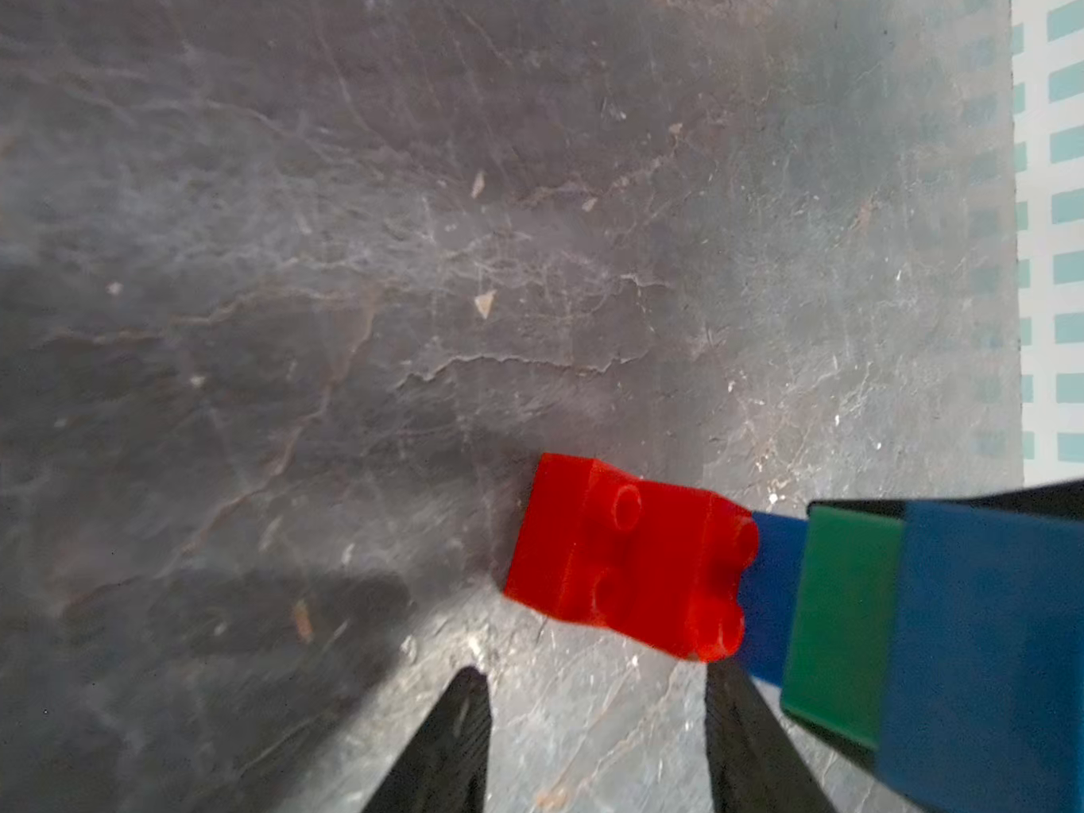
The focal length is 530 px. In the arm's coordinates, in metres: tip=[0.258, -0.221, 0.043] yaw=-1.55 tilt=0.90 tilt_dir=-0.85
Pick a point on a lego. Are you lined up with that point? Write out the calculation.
Lego: at (632, 562)
Spot straight below the gripper: (493, 647)
Error right in the picture ~ 0.020 m
Error up in the picture ~ 0.018 m
Picture right, in the arm's axes = (cos(yaw), sin(yaw)) = (cos(-1.55), sin(-1.55)) = (0.021, -1.000)
Picture up, in the arm's axes = (-sin(yaw), cos(yaw)) = (1.000, 0.021)
Move = error right * picture right + error up * picture up = 0.020 * (0.021, -1.000) + 0.018 * (1.000, 0.021) = (0.018, -0.020) m
Target = tip + move = (0.258, -0.221) + (0.018, -0.020) = (0.276, -0.241) m
Distance to move = sqrt(0.018**2 + (-0.020)**2) = 0.027 m
Lined up (within 0.02 m)? 0.027 >= 0.02, so no
